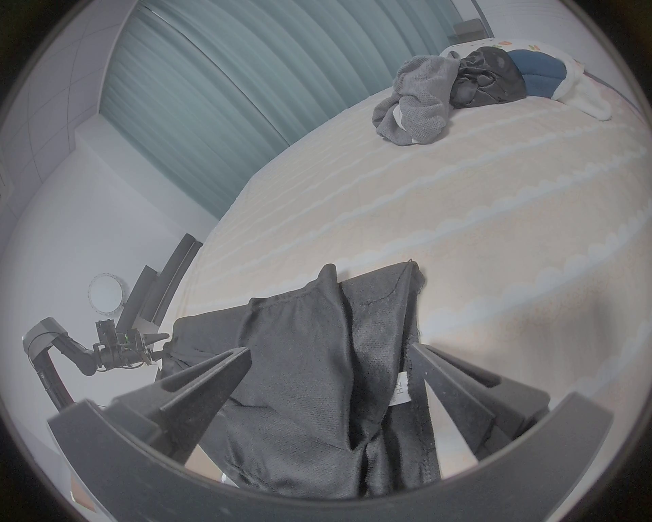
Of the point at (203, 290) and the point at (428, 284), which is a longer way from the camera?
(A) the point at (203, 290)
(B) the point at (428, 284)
A
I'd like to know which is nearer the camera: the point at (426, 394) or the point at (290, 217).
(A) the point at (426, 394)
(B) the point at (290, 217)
A
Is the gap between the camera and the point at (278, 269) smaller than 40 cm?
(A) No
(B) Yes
B
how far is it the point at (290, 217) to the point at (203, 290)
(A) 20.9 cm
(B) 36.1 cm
B
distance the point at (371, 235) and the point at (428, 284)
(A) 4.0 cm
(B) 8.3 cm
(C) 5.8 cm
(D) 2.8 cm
B
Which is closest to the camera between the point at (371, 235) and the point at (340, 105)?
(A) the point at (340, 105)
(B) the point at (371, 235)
B
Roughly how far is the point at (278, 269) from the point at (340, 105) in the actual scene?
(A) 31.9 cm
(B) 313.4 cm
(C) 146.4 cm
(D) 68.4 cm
C
